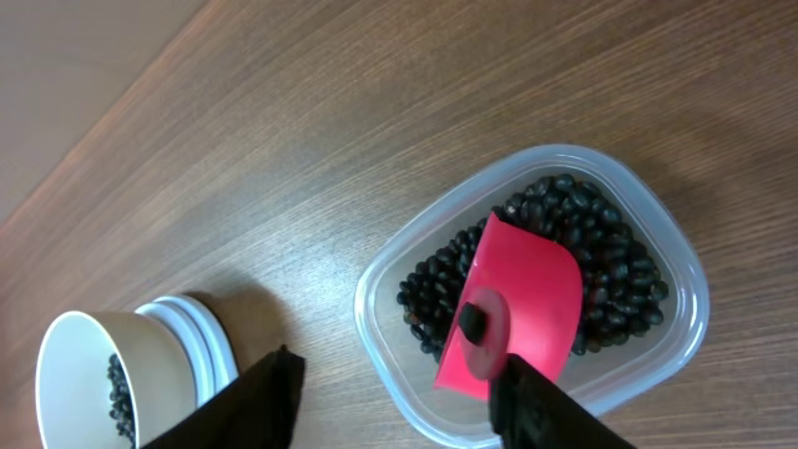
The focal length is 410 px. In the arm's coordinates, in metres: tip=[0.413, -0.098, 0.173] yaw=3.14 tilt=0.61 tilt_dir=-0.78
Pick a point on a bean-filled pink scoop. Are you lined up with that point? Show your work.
Bean-filled pink scoop: at (521, 287)
Spot straight below the gripper: (524, 275)
Offset right in the picture ≈ 0.010 m
Offset up in the picture ≈ 0.005 m (measured parallel to the ground, though from here the point appears below the landing spot)
Picture right, in the arm's axes = (cos(yaw), sin(yaw)) = (cos(3.14), sin(3.14)) = (-1.000, 0.002)
Picture up, in the arm's axes = (-sin(yaw), cos(yaw)) = (-0.002, -1.000)
Move = offset right × picture right + offset up × picture up = 0.010 × (-1.000, 0.002) + 0.005 × (-0.002, -1.000) = (-0.010, -0.005) m
Target = tip + move = (0.413, -0.098) + (-0.010, -0.005) = (0.403, -0.103) m
Length of the move = √((-0.010)² + (-0.005)²) = 0.011 m
Lined up (within 0.02 m)? 0.011 < 0.02, so yes
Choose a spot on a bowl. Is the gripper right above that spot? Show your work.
Bowl: at (87, 336)
Spot straight below the gripper: (524, 275)
Offset right in the picture ≈ -0.390 m
Offset up in the picture ≈ -0.077 m
Picture right, in the arm's axes = (cos(yaw), sin(yaw)) = (cos(3.14), sin(3.14)) = (-1.000, 0.002)
Picture up, in the arm's axes = (-sin(yaw), cos(yaw)) = (-0.002, -1.000)
Move = offset right × picture right + offset up × picture up = -0.390 × (-1.000, 0.002) + (-0.077) × (-0.002, -1.000) = (0.390, 0.076) m
Target = tip + move = (0.413, -0.098) + (0.390, 0.076) = (0.803, -0.022) m
Length of the move = √(0.390² + 0.076²) = 0.397 m
Lined up (within 0.02 m)? 0.397 ≥ 0.02, so no
